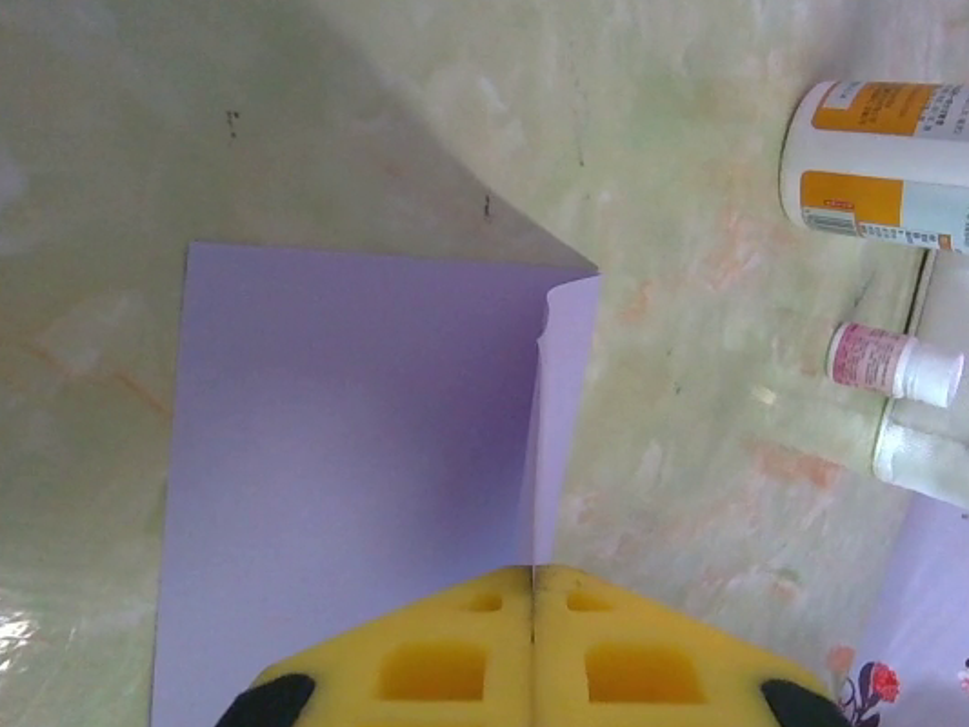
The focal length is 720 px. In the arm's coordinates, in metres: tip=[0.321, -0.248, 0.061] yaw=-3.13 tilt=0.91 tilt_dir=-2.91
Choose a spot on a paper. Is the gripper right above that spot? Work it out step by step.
Paper: pixel (362, 468)
Going straight down, the gripper lands at: (328, 453)
Offset right in the picture ≈ 0.007 m
Offset up in the picture ≈ -0.006 m
Picture right, in the arm's axes = (cos(yaw), sin(yaw)) = (cos(-3.13), sin(-3.13)) = (-1.000, -0.012)
Picture up, in the arm's axes = (-sin(yaw), cos(yaw)) = (0.012, -1.000)
Move = offset right × picture right + offset up × picture up = 0.007 × (-1.000, -0.012) + (-0.006) × (0.012, -1.000) = (-0.007, 0.006) m
Target = tip + move = (0.321, -0.248) + (-0.007, 0.006) = (0.314, -0.242) m
Distance to move = √((-0.007)² + 0.006²) = 0.009 m
Lined up (within 0.02 m)? 0.009 < 0.02, so yes
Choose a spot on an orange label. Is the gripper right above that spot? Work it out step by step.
Orange label: pixel (875, 108)
Going straight down, the gripper lands at: (328, 453)
Offset right in the picture ≈ 0.184 m
Offset up in the picture ≈ 0.053 m
Picture right, in the arm's axes = (cos(yaw), sin(yaw)) = (cos(-3.13), sin(-3.13)) = (-1.000, -0.012)
Picture up, in the arm's axes = (-sin(yaw), cos(yaw)) = (0.012, -1.000)
Move = offset right × picture right + offset up × picture up = 0.184 × (-1.000, -0.012) + 0.053 × (0.012, -1.000) = (-0.183, -0.055) m
Target = tip + move = (0.321, -0.248) + (-0.183, -0.055) = (0.138, -0.303) m
Distance to move = √((-0.183)² + (-0.055)²) = 0.191 m
Lined up (within 0.02 m)? 0.191 ≥ 0.02, so no
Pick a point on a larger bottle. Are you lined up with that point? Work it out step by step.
Larger bottle: pixel (951, 168)
Going straight down, the gripper lands at: (328, 453)
Offset right in the picture ≈ 0.176 m
Offset up in the picture ≈ 0.037 m
Picture right, in the arm's axes = (cos(yaw), sin(yaw)) = (cos(-3.13), sin(-3.13)) = (-1.000, -0.012)
Picture up, in the arm's axes = (-sin(yaw), cos(yaw)) = (0.012, -1.000)
Move = offset right × picture right + offset up × picture up = 0.176 × (-1.000, -0.012) + 0.037 × (0.012, -1.000) = (-0.176, -0.039) m
Target = tip + move = (0.321, -0.248) + (-0.176, -0.039) = (0.145, -0.287) m
Distance to move = √((-0.176)² + (-0.039)²) = 0.180 m
Lined up (within 0.02 m)? 0.180 ≥ 0.02, so no
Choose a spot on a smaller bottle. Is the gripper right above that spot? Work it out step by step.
Smaller bottle: pixel (871, 358)
Going straight down, the gripper lands at: (328, 453)
Offset right in the picture ≈ 0.263 m
Offset up in the picture ≈ -0.055 m (as if seen from straight overhead; perspective puts the point's pixel above the landing spot)
Picture right, in the arm's axes = (cos(yaw), sin(yaw)) = (cos(-3.13), sin(-3.13)) = (-1.000, -0.012)
Picture up, in the arm's axes = (-sin(yaw), cos(yaw)) = (0.012, -1.000)
Move = offset right × picture right + offset up × picture up = 0.263 × (-1.000, -0.012) + (-0.055) × (0.012, -1.000) = (-0.264, 0.052) m
Target = tip + move = (0.321, -0.248) + (-0.264, 0.052) = (0.057, -0.196) m
Distance to move = √((-0.264)² + 0.052²) = 0.269 m
Lined up (within 0.02 m)? 0.269 ≥ 0.02, so no
